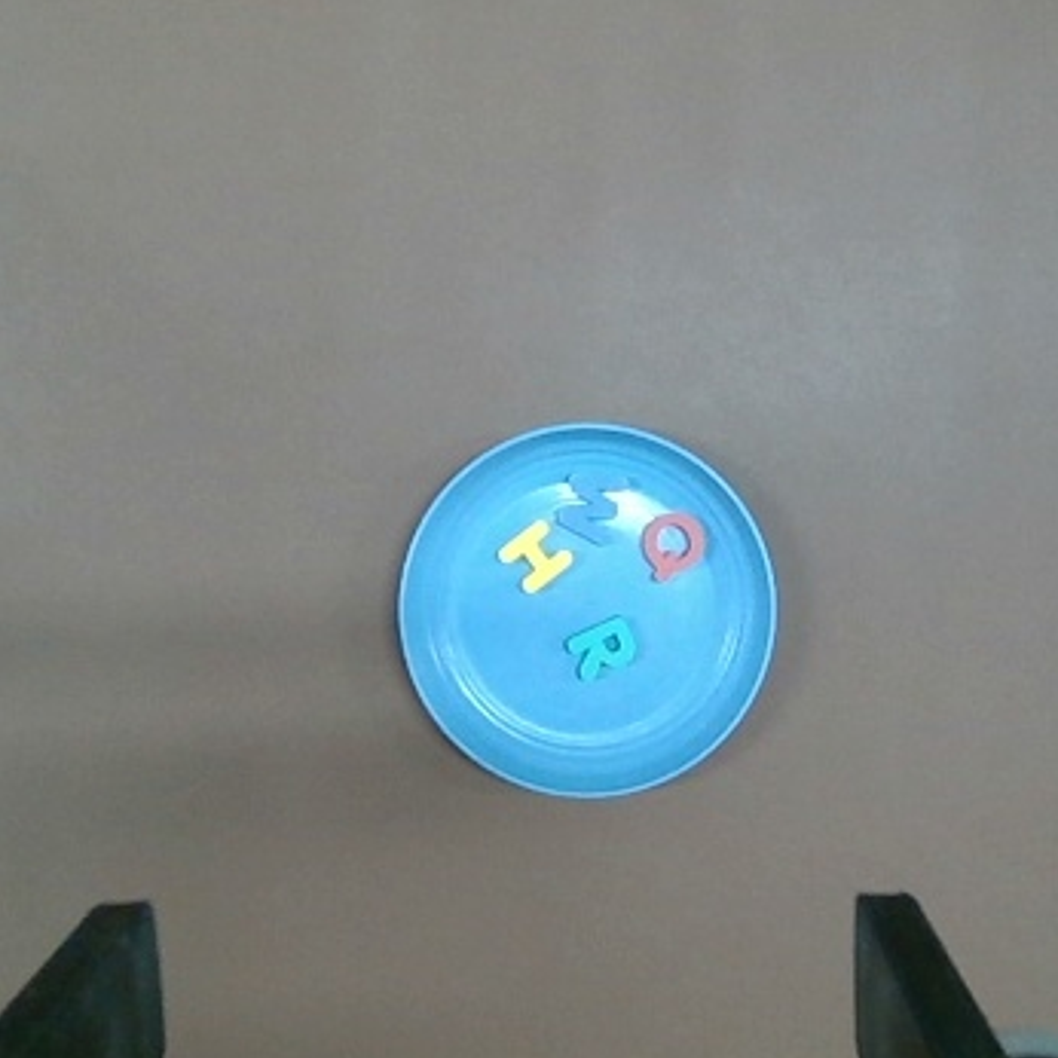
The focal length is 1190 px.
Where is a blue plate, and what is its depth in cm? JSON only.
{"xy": [591, 591], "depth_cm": 64.0}
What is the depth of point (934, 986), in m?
0.123
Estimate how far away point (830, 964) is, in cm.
65.0
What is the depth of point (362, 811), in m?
0.648
